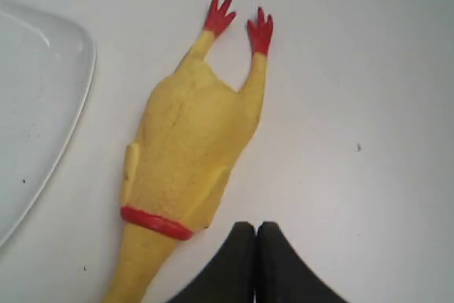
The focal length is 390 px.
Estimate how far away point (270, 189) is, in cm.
33.1
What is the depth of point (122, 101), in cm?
34.9
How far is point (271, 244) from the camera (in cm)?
10.0
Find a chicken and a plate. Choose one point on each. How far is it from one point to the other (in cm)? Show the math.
Chicken: pixel (198, 123), depth ≈ 26.9 cm
Plate: pixel (48, 52), depth ≈ 35.7 cm
Offset across the image ≈ 16.6 cm
Depth offset = 35.7 − 26.9 = 8.8 cm
Total distance = √(offset across the image² + depth offset²) = √(16.6² + 8.8²) = 18.8 cm
